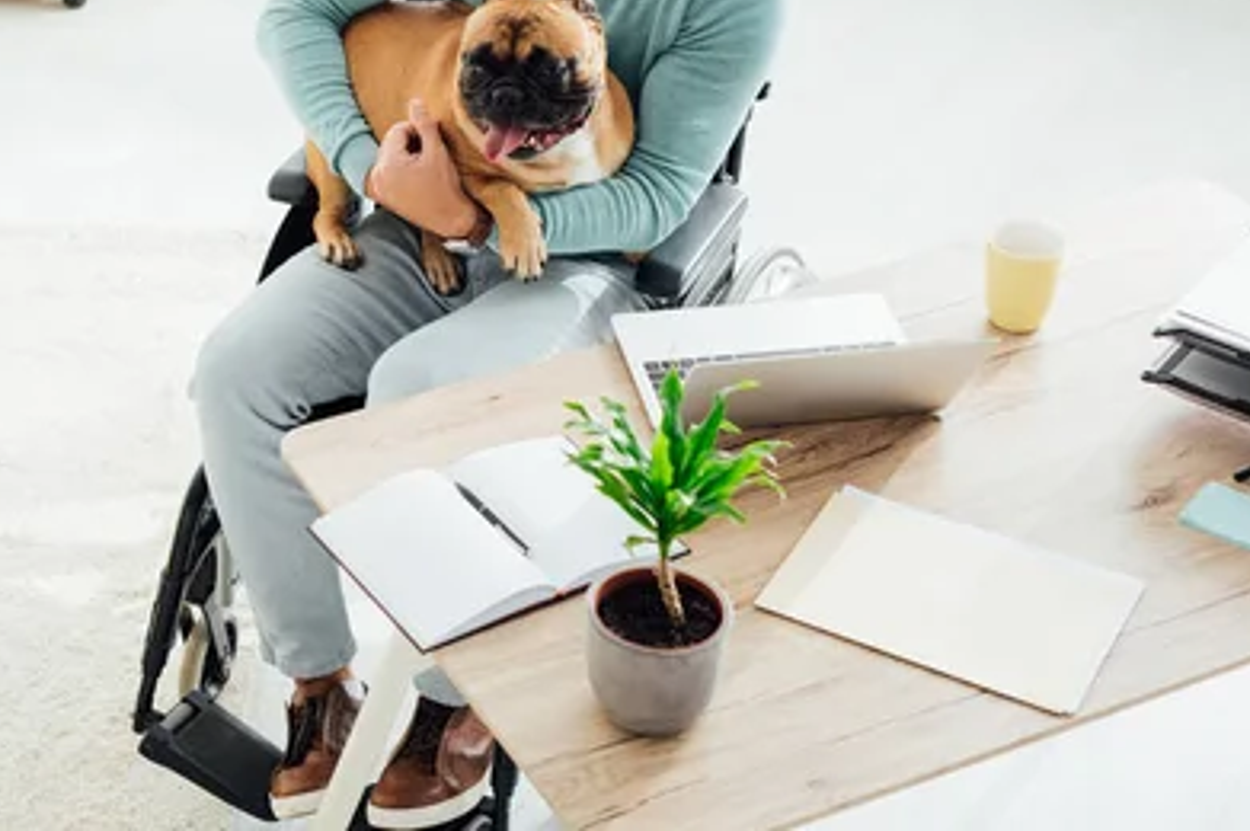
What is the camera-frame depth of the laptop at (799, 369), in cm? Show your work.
Edges: (630, 376), (987, 344)
Actual size across the line of sight ≈ 30.0 cm
Size in the image = sqrt((987 - 630)^2 + (376 - 344)^2) = 358 px
Focal length ≈ 2320 px
Depth = focal length * actual size / size in the image = 2320 * 30.0 / 358 = 194.4 cm
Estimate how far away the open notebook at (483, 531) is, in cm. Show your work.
Edges: (313, 524), (652, 554)
Actual size across the line of sight ≈ 26.3 cm
Size in the image = sqrt((652 - 313)^2 + (554 - 524)^2) = 340 px
Depth = focal length * actual size / size in the image = 2320 * 26.3 / 340 = 179.5 cm
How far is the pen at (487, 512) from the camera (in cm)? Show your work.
Edges: (454, 482), (526, 551)
Actual size across the line of sight ≈ 7.9 cm
Size in the image = sqrt((526 - 454)^2 + (551 - 482)^2) = 100 px
Depth = focal length * actual size / size in the image = 2320 * 7.9 / 100 = 183.3 cm
